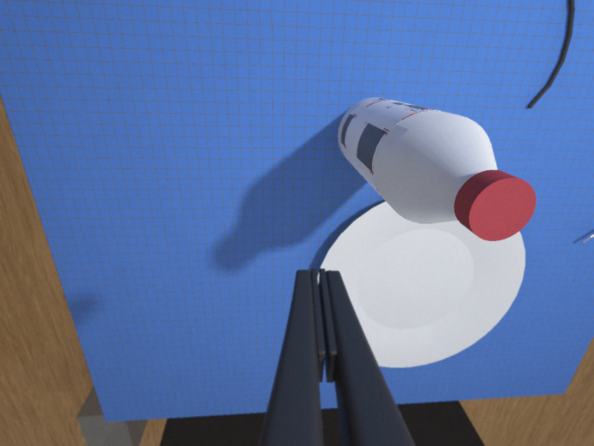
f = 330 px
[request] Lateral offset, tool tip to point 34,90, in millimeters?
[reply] 233 millimeters left
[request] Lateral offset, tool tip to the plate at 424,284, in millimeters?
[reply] 148 millimeters right
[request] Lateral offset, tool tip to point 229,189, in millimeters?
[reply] 75 millimeters left
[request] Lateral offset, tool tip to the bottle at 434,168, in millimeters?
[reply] 63 millimeters right
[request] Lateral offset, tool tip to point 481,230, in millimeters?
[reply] 75 millimeters right
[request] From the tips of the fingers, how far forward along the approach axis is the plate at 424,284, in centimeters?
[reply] approx. 22.8 centimeters
